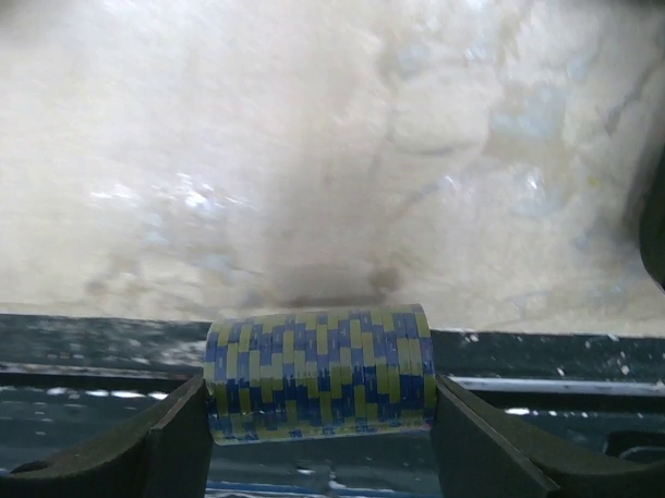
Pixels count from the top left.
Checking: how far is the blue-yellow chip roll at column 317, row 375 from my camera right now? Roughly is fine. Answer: Approximately 13 centimeters.
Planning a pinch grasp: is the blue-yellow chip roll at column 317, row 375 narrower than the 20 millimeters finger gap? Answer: no
